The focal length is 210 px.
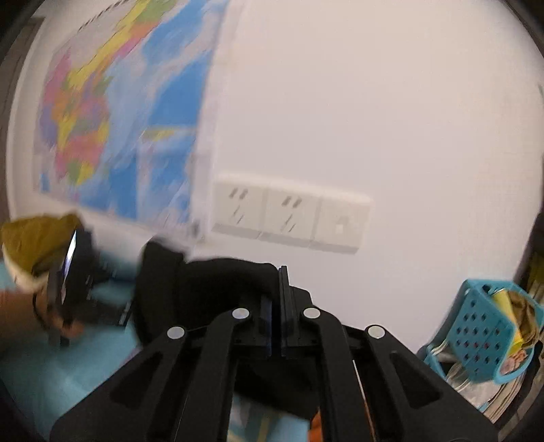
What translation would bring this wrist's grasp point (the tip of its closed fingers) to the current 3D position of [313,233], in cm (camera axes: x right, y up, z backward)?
(6.3, 1.8, -19.2)

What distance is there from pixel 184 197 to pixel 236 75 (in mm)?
222

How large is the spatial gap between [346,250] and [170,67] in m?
0.453

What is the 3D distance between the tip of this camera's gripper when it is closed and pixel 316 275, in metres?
0.228

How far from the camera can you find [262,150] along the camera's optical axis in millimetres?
300

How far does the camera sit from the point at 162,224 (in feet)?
1.167

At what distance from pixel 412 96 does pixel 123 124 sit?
541 millimetres

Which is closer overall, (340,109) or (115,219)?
(340,109)

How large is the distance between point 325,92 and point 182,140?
0.790ft

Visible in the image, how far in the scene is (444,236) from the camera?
0.958 ft

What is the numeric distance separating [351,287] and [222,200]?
0.865 ft

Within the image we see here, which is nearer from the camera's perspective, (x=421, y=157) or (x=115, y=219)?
(x=421, y=157)

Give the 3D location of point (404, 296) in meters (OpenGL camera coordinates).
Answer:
(0.254, -0.145, -0.329)

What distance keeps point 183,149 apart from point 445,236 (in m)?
0.494

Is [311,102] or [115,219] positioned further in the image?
[115,219]

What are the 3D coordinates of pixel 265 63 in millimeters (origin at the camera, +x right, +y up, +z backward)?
(-11, 249, -260)

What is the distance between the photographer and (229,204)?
328 mm

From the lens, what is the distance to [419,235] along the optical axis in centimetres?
30.1

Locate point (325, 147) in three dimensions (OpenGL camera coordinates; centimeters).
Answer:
(7.7, 10.9, -28.9)

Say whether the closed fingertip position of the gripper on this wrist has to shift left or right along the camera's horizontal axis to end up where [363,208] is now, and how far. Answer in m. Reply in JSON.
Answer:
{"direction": "right", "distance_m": 0.139}

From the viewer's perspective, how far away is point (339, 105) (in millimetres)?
269

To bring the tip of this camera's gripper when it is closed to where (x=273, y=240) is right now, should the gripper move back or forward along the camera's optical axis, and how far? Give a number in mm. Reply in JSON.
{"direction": "forward", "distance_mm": 204}

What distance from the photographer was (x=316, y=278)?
0.340 m

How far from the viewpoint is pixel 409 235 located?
30.4 centimetres

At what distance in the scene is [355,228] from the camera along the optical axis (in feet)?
1.020
